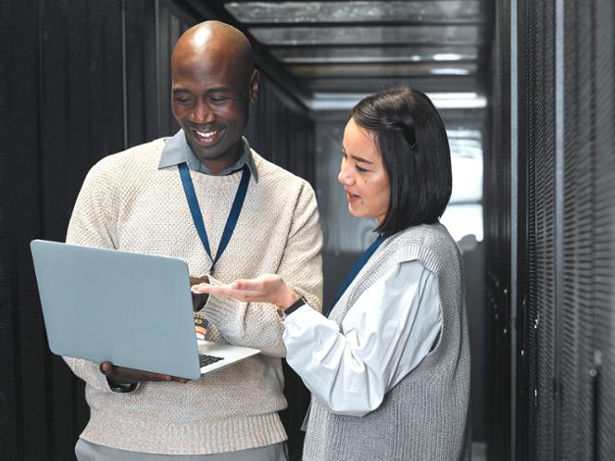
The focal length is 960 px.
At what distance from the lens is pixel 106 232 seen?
7.12 feet

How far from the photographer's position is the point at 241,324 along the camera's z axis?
6.76 ft

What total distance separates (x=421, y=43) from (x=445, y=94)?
1.52 m

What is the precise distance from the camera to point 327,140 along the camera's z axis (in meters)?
8.16

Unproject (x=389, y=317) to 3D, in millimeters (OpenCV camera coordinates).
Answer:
(152, 161, 1777)

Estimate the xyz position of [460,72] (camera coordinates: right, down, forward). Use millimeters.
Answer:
(1210, -1247, 7620)

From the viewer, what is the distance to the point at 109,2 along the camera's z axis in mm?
3841

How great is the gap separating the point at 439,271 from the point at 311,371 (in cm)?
30

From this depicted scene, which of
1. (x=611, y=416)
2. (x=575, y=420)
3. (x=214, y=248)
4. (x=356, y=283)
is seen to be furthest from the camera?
(x=214, y=248)

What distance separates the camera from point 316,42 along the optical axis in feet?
21.3

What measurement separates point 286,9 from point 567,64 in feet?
13.7

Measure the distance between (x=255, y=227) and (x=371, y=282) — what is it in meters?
0.48

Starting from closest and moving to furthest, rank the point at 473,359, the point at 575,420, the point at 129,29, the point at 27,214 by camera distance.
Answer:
the point at 575,420 → the point at 27,214 → the point at 129,29 → the point at 473,359

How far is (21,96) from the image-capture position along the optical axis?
298cm

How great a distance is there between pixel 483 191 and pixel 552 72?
615 cm

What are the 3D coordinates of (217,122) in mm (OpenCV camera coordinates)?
(-203, -243, 2157)

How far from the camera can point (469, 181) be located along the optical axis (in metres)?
7.84

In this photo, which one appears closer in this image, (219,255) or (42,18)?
(219,255)

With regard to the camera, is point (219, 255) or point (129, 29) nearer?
point (219, 255)

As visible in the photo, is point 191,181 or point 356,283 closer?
point 356,283

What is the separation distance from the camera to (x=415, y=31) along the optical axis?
6.18 meters

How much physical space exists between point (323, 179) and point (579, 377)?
6746 mm

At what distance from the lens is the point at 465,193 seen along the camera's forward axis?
25.7ft
